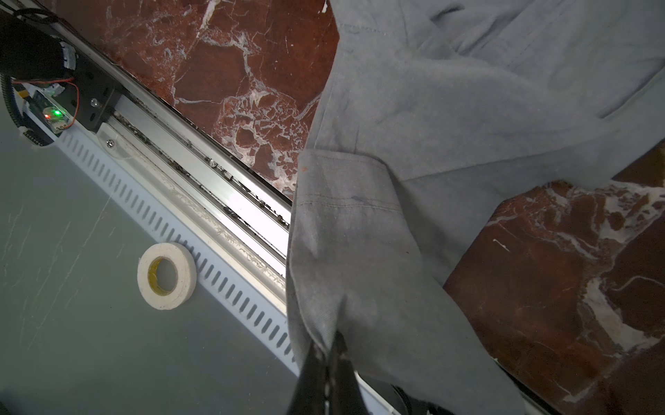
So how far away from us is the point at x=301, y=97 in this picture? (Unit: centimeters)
25.4 centimeters
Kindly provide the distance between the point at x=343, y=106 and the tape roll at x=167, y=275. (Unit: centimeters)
27.3 centimeters
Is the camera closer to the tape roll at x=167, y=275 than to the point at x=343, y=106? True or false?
false
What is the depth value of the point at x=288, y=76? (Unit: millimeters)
258 millimeters
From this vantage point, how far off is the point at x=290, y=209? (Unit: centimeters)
25.5 centimeters
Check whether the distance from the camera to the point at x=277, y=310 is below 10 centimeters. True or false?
false
